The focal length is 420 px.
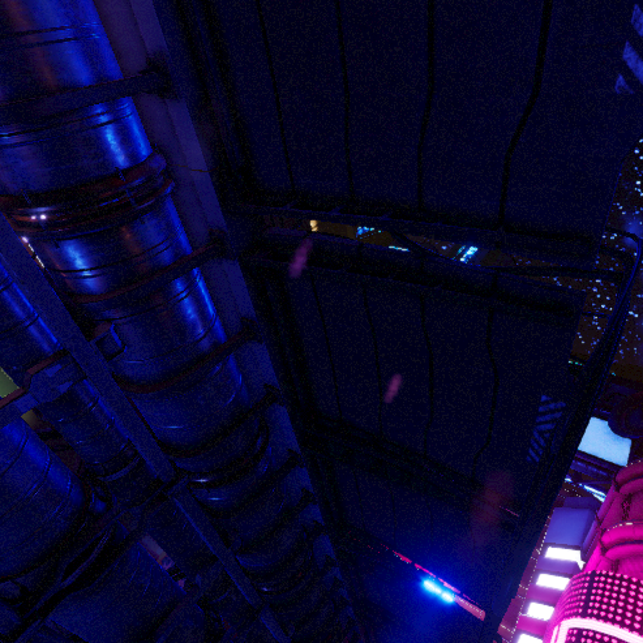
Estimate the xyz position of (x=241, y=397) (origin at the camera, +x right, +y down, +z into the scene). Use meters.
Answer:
(-1.36, 1.33, 7.36)

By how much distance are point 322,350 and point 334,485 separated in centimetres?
439

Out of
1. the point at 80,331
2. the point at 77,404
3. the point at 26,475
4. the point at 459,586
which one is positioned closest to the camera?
the point at 80,331

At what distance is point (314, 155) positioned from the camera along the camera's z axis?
4781mm

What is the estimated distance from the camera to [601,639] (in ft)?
55.5

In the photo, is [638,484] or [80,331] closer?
[80,331]

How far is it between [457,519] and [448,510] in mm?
237

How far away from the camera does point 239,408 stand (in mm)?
7298

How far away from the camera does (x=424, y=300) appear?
16.5 ft

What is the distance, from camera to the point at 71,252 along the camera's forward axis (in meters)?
4.95

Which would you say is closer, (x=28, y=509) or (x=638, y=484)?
(x=28, y=509)

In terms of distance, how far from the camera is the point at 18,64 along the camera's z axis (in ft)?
13.0

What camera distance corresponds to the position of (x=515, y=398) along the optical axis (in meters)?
4.91

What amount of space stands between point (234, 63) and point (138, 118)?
1304 millimetres

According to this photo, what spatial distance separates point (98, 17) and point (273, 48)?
1.80 metres

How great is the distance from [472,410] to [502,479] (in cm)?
134

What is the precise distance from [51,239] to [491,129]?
15.1 ft

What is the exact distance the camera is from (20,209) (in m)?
4.58

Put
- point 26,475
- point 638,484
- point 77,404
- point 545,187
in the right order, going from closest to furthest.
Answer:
point 545,187 < point 26,475 < point 77,404 < point 638,484

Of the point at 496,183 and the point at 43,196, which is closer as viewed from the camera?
the point at 496,183

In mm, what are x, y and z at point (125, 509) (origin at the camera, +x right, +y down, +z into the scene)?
(-2592, 2525, 5743)

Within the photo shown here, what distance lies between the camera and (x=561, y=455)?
250cm

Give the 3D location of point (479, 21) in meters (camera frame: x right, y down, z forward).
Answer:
(1.20, -2.26, 3.13)
